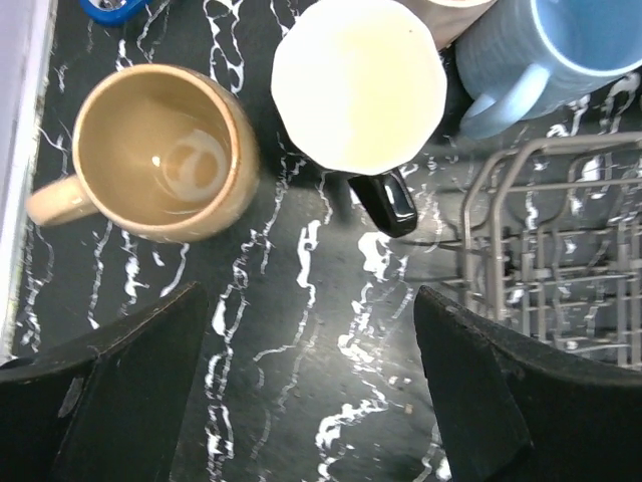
Relative to my gripper, is the tan cup at <166, 153> on the left or the right? Left
How far should I advance the hand so its fingertips are level with the dish rack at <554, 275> in centimetres? 10.5 cm
The dish rack sideways from the fingers: how far in centimetres? Right by 19.7 cm
